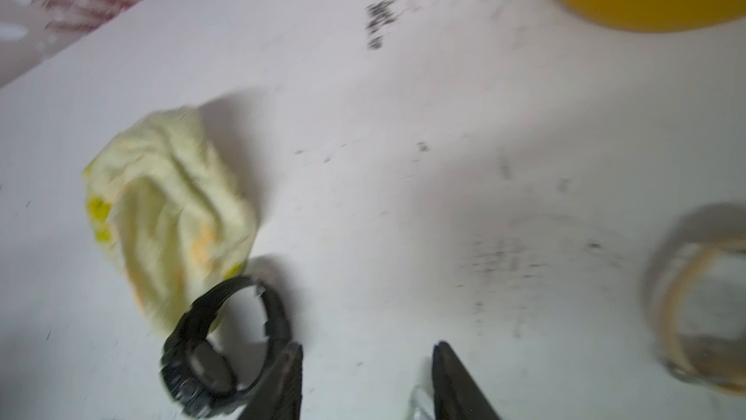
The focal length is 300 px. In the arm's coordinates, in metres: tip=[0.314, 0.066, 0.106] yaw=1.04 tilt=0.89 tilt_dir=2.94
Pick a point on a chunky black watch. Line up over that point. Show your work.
Chunky black watch: at (208, 398)
Spot straight below the gripper: (428, 335)
Gap right in the picture ≈ -0.121 m
Gap up in the picture ≈ -0.033 m
Picture right, in the arm's axes = (cos(yaw), sin(yaw)) = (cos(1.04), sin(1.04)) = (0.506, 0.862)
Picture up, in the arm's axes = (-sin(yaw), cos(yaw)) = (-0.862, 0.506)
Move = gap right · picture right + gap up · picture up = -0.121 · (0.506, 0.862) + (-0.033) · (-0.862, 0.506) = (-0.033, -0.121) m
Goal = tip + move = (0.314, 0.066) + (-0.033, -0.121) = (0.281, -0.055) m
Distance to move = √((-0.033)² + (-0.121)²) = 0.125 m
Lined up before moving (within 0.02 m)? 0.125 ≥ 0.02, so no
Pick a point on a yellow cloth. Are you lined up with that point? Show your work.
Yellow cloth: at (173, 221)
Spot straight below the gripper: (428, 335)
Gap right in the picture ≈ -0.180 m
Gap up in the picture ≈ 0.070 m
Picture right, in the arm's axes = (cos(yaw), sin(yaw)) = (cos(1.04), sin(1.04)) = (0.506, 0.862)
Picture up, in the arm's axes = (-sin(yaw), cos(yaw)) = (-0.862, 0.506)
Move = gap right · picture right + gap up · picture up = -0.180 · (0.506, 0.862) + 0.070 · (-0.862, 0.506) = (-0.151, -0.120) m
Goal = tip + move = (0.314, 0.066) + (-0.151, -0.120) = (0.163, -0.054) m
Distance to move = √((-0.151)² + (-0.120)²) = 0.193 m
Lined up (within 0.02 m)? 0.193 ≥ 0.02, so no
